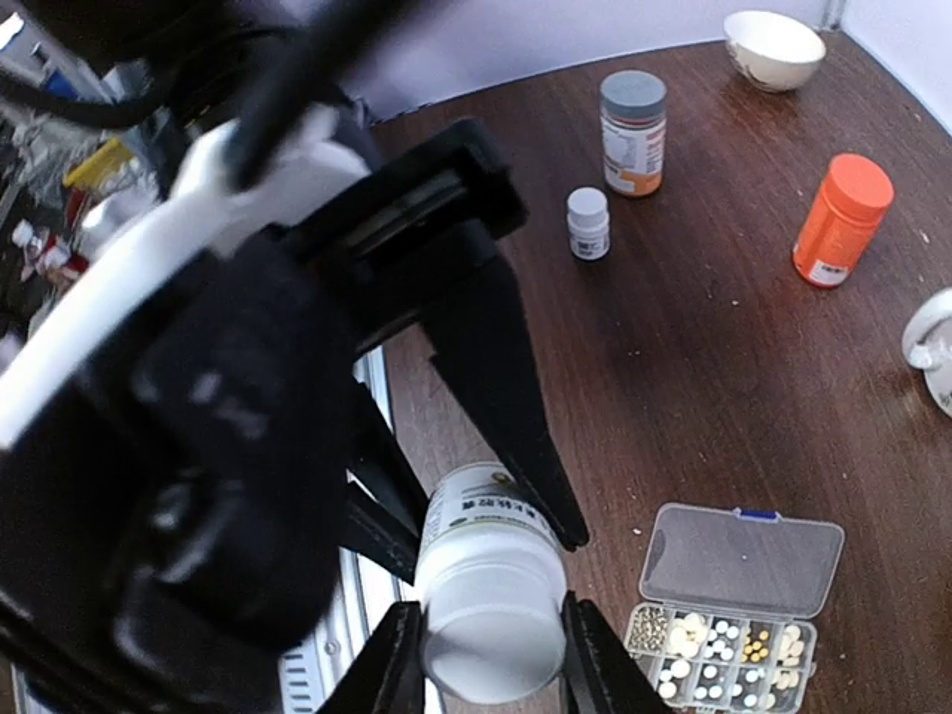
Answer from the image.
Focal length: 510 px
Rebuilding this photo as paper cutout layers, should the orange bottle at pixel (854, 200) be placed in front of the white pill bottle at pixel (491, 573)?
Answer:
no
If someone looked at this image through the back of the sheet, on which side of the orange bottle at pixel (854, 200) would they see the white pill bottle at pixel (491, 573), left or right?
Answer:
right
If a horizontal line sweeps down the photo from its top edge, which would it touch first, the small white bottle at pixel (589, 241) or the white pill bottle at pixel (491, 573)?
Answer:
the small white bottle
Which side of the image centre has room free of the orange bottle at pixel (854, 200), right or left?
Answer:
left
